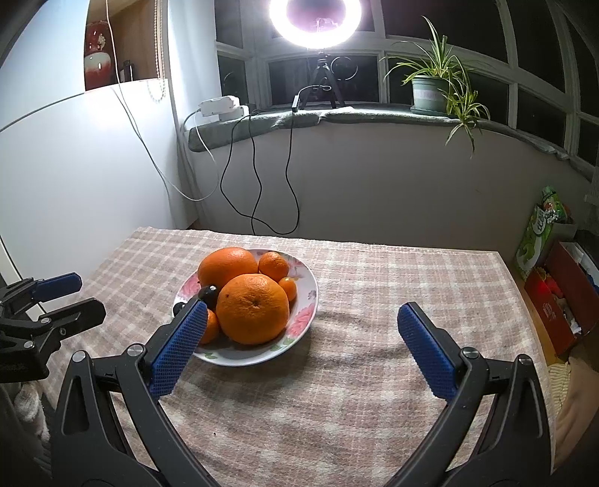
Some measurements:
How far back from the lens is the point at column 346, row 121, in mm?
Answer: It's about 511 millimeters away.
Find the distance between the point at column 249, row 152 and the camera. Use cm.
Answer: That's 59.8 centimeters.
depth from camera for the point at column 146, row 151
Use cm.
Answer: 51.8 centimeters or so.
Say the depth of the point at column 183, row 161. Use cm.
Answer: Somewhere near 67.4 centimeters.
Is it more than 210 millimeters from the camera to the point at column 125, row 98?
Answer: yes
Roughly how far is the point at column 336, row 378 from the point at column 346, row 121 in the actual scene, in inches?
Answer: Roughly 21.0 inches.
